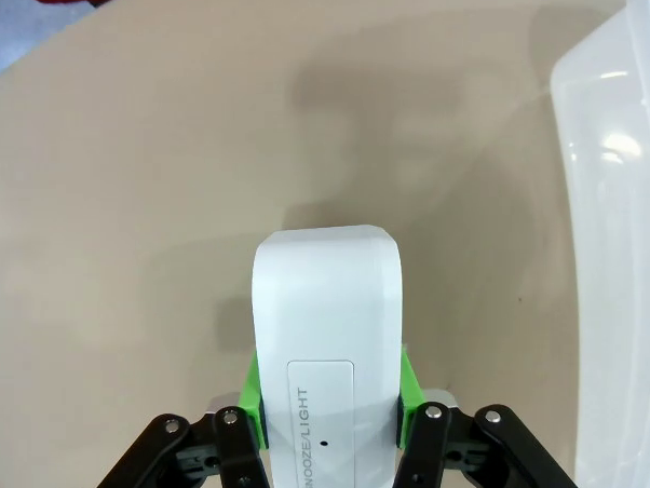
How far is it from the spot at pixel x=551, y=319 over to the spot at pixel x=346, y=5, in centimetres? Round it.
20 centimetres
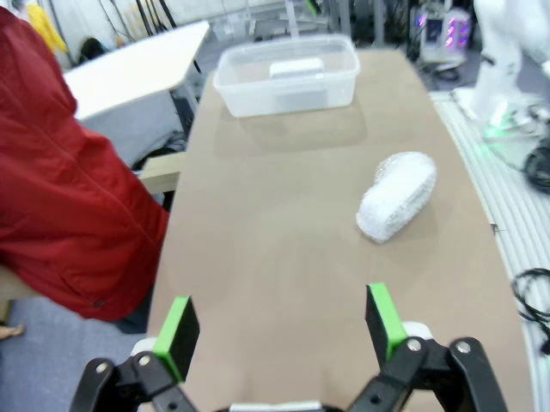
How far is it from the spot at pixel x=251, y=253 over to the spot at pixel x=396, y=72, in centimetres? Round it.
63 centimetres
